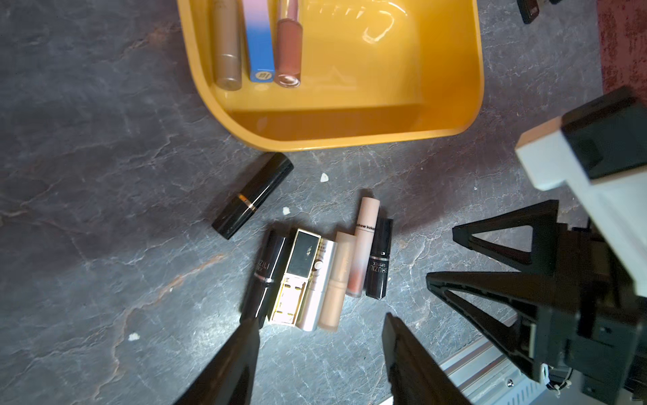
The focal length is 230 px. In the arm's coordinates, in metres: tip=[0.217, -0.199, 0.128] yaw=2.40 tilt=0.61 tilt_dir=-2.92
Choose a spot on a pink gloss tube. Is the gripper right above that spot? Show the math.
Pink gloss tube: pixel (365, 242)
Where the gripper would land: (276, 268)
Offset right in the image ≈ 0.088 m
Offset up in the image ≈ 0.015 m
Image right, in the arm's axes = (cos(yaw), sin(yaw)) = (cos(2.40), sin(2.40)) = (-0.737, 0.675)
Image up, in the arm's axes = (-sin(yaw), cos(yaw)) = (-0.675, -0.737)
Move = offset right × image right + offset up × image up = 0.088 × (-0.737, 0.675) + 0.015 × (-0.675, -0.737) = (-0.075, 0.048) m
New position = tip + move = (0.217, -0.199) + (-0.075, 0.048) = (0.142, -0.151) m
Length of the move = √((-0.075)² + 0.048²) = 0.089 m
Lined up (within 0.02 m)? 0.089 ≥ 0.02, so no
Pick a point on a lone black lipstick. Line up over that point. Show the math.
Lone black lipstick: pixel (253, 194)
Where the gripper would land: (276, 268)
Offset right in the image ≈ -0.019 m
Offset up in the image ≈ 0.057 m
Image right, in the arm's axes = (cos(yaw), sin(yaw)) = (cos(2.40), sin(2.40)) = (-0.737, 0.675)
Image up, in the arm's axes = (-sin(yaw), cos(yaw)) = (-0.675, -0.737)
Move = offset right × image right + offset up × image up = -0.019 × (-0.737, 0.675) + 0.057 × (-0.675, -0.737) = (-0.024, -0.055) m
New position = tip + move = (0.217, -0.199) + (-0.024, -0.055) = (0.193, -0.254) m
Length of the move = √((-0.024)² + (-0.055)²) = 0.060 m
Already lined up (within 0.02 m)? 0.060 ≥ 0.02, so no
